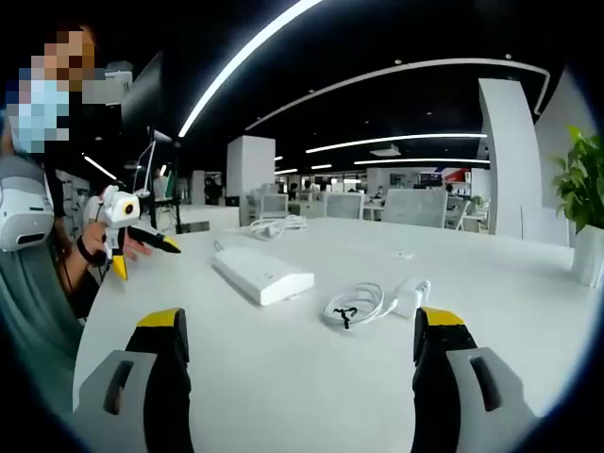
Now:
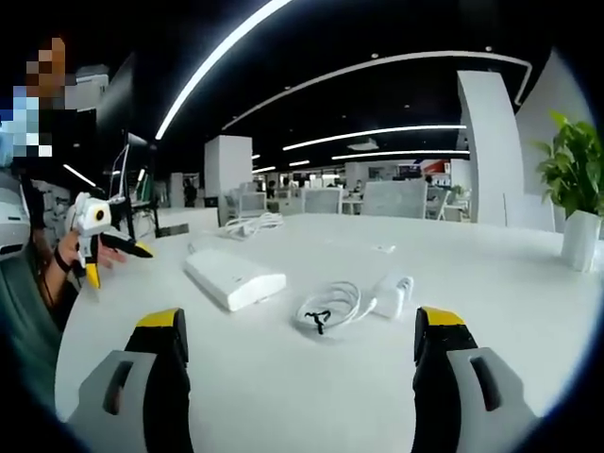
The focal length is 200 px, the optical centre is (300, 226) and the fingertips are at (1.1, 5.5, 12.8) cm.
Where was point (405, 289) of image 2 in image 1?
[424, 291]
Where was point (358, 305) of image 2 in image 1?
[381, 304]
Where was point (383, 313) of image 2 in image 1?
[401, 313]
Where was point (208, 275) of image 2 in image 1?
[238, 271]
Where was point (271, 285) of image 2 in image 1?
[300, 283]
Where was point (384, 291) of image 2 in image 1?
[405, 292]
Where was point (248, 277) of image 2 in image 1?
[279, 275]
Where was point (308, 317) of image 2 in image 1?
[336, 313]
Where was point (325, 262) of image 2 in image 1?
[348, 265]
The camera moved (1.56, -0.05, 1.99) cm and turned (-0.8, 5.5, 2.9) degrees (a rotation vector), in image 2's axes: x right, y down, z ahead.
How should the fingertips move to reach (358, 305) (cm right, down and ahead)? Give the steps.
Same point in image 1: (381, 304)
Lens distortion: too large to triangulate
Estimated depth ≈ 17.7 cm
Right of the camera ≈ 5.6 cm
Down from the camera ≈ 7.6 cm
Offset = (right, down, depth) − fingertips = (5.6, 7.6, 17.7) − (1.1, 5.5, 12.8) = (4.5, 2.1, 4.9) cm
Would closing now pinch that exact spot? no
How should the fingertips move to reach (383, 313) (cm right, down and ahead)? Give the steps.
Same point in image 1: (401, 313)
Lens distortion: too large to triangulate
Estimated depth ≈ 18.6 cm
Right of the camera ≈ 8.9 cm
Down from the camera ≈ 9.3 cm
Offset = (right, down, depth) − fingertips = (8.9, 9.3, 18.6) − (1.1, 5.5, 12.8) = (7.8, 3.8, 5.8) cm
Would closing now pinch that exact spot? no
